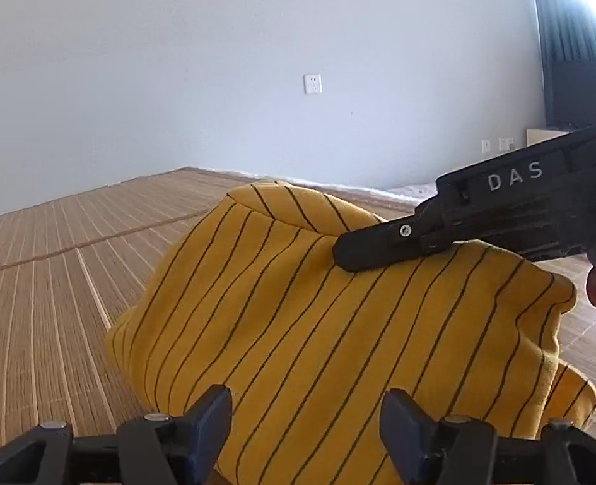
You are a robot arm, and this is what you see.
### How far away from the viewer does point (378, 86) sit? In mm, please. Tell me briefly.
From the lens, point (378, 86) is about 2192 mm away.

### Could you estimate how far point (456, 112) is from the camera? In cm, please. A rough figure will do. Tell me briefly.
The camera is separated from point (456, 112) by 246 cm.

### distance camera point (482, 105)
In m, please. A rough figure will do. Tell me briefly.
The distance from the camera to point (482, 105) is 2.55 m.

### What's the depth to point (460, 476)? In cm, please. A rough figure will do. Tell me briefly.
The distance between the lens and point (460, 476) is 7 cm.

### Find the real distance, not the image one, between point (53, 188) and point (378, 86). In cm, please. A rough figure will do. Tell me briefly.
The direct distance between point (53, 188) and point (378, 86) works out to 153 cm.

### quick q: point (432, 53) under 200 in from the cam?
Yes.

